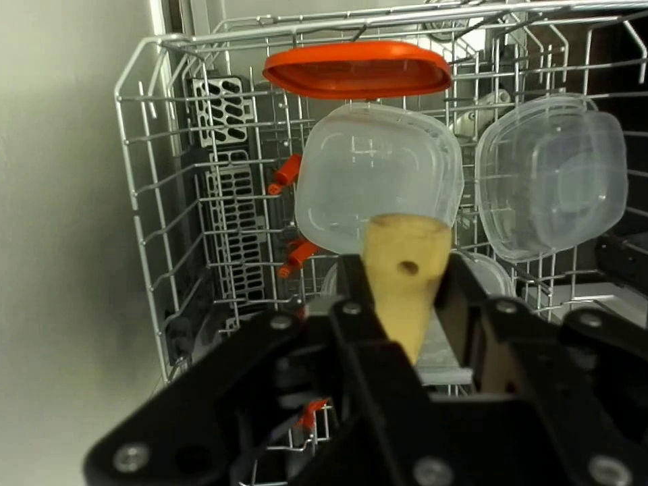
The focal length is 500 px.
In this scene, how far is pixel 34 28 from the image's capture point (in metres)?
0.488

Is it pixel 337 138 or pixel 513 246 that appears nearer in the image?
pixel 337 138

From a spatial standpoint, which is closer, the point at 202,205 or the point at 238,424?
the point at 238,424

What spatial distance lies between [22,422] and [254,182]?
12.81 inches

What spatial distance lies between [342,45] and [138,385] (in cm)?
53.0

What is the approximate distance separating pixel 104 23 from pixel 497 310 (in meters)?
0.689

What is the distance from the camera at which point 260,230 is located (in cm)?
57.3

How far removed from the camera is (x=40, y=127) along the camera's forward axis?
1.589ft

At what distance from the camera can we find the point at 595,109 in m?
0.554

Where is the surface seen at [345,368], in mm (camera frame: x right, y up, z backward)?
(4, -26, -103)

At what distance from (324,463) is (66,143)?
0.547 meters

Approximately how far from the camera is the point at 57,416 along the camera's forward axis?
47.7 cm

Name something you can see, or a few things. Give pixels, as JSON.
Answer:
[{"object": "orange-red lid", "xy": [359, 70]}]

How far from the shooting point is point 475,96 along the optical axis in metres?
0.544

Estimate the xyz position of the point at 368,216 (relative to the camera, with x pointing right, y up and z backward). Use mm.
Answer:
(43, 26, -483)

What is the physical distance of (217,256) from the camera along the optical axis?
59.9cm

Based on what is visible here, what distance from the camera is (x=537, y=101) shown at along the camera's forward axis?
0.524m

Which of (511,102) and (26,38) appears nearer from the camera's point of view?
(26,38)
